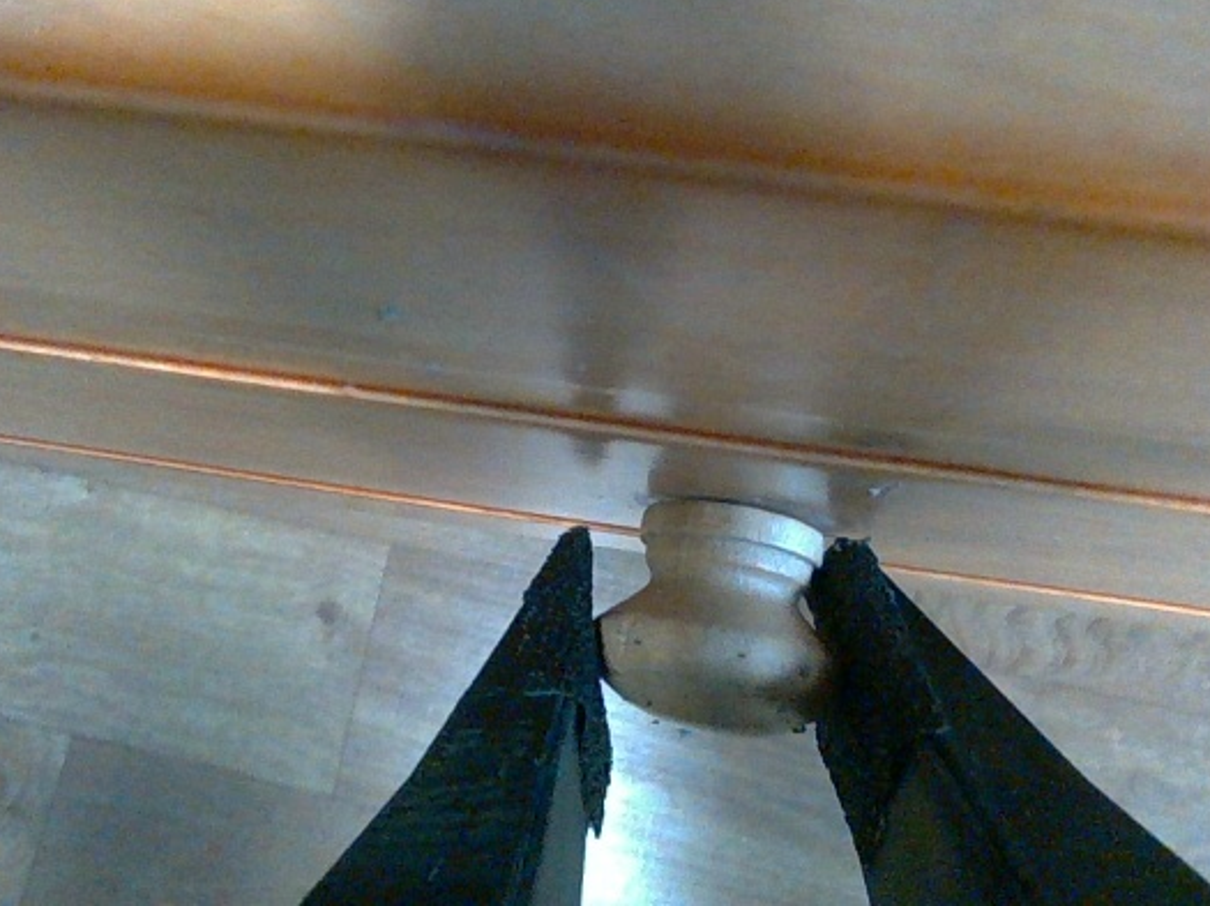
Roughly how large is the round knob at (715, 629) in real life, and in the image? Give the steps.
Physical size ≈ 2.0 cm
Endpoints: (705, 724), (729, 502)
Apparent size = √((729 − 705)² + (724 − 502)²) = 223 px
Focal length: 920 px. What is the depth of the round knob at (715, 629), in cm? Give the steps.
Depth = focal length × physical size ÷ apparent size = 920 × 2.0 ÷ 223 = 8.3 cm
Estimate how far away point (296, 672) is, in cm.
40.9
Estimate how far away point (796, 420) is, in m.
0.07
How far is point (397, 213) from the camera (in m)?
0.05
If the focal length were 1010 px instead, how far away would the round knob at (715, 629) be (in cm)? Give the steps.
Depth = focal length × physical size ÷ apparent size = 1010 × 2.0 ÷ 223 = 9.1 cm
